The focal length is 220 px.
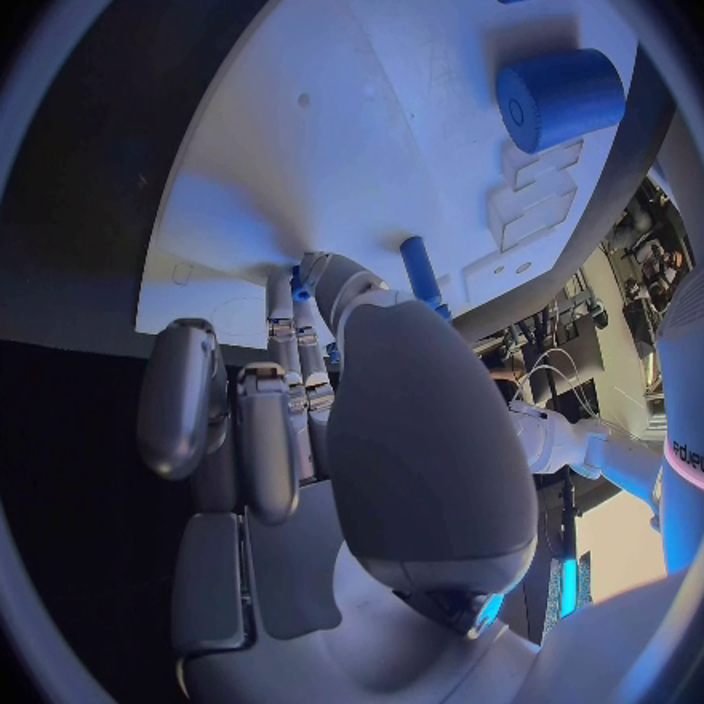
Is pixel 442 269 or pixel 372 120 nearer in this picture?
pixel 372 120

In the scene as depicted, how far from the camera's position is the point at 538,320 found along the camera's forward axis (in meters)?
0.665

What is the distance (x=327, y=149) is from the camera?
76 millimetres

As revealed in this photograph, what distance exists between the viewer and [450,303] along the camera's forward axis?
0.854ft

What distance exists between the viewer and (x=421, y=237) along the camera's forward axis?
0.425 feet

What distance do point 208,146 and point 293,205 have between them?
4.7 cm

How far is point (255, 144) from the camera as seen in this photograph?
64mm

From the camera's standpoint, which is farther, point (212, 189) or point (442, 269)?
point (442, 269)

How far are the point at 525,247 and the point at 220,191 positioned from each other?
10.03 inches

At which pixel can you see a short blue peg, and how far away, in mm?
[423,271], 120 mm

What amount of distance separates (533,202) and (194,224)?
20.1cm

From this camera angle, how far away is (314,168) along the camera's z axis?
0.082 meters

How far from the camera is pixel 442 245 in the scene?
0.514 feet

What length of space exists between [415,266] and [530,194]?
0.301 feet

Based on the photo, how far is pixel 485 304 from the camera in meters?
0.332

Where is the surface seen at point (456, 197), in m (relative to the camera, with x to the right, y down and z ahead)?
(0.066, -0.079, 0.114)

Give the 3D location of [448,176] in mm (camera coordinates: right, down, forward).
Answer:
(55, -79, 99)
